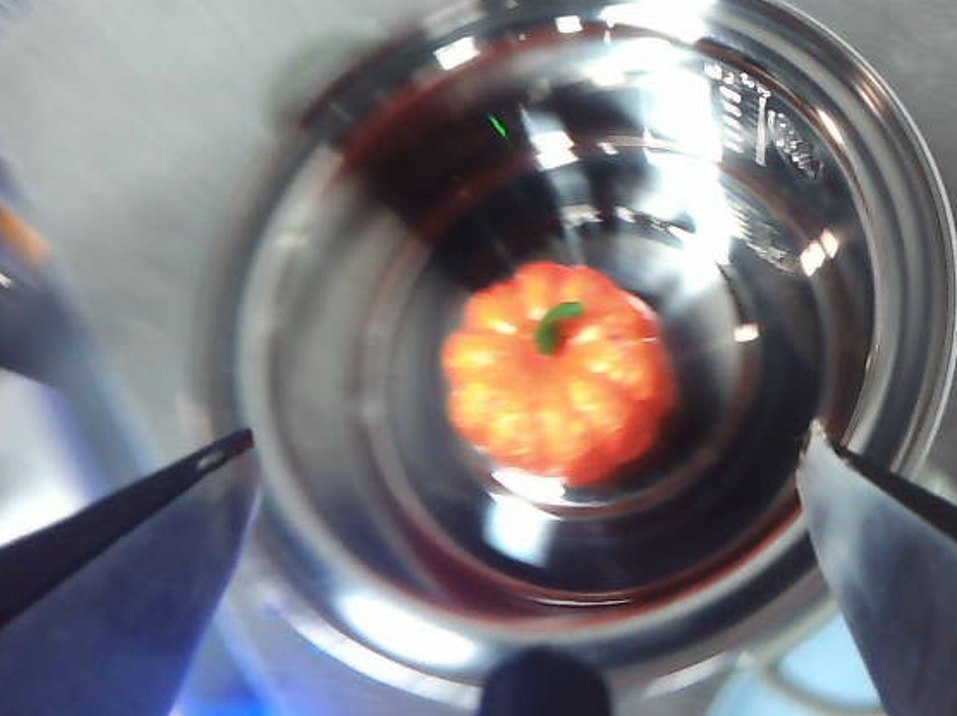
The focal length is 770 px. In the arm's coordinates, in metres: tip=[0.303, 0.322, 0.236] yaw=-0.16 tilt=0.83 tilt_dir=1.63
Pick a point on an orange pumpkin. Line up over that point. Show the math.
Orange pumpkin: at (557, 371)
Where the gripper would land: (637, 566)
Gap right in the image: about -0.021 m
Gap up in the image: about 0.061 m
Image right, in the arm's axes = (cos(yaw), sin(yaw)) = (cos(-0.16), sin(-0.16)) = (0.987, -0.159)
Image up, in the arm's axes = (-sin(yaw), cos(yaw)) = (0.159, 0.987)
Move = gap right * image right + gap up * image up = -0.021 * (0.987, -0.159) + 0.061 * (0.159, 0.987) = (-0.011, 0.064) m
New position = tip + move = (0.303, 0.322) + (-0.011, 0.064) = (0.292, 0.386) m
Distance to move = sqrt((-0.011)^2 + 0.064^2) = 0.065 m
Lined up to begin with (within 0.02 m)? 0.065 >= 0.02, so no
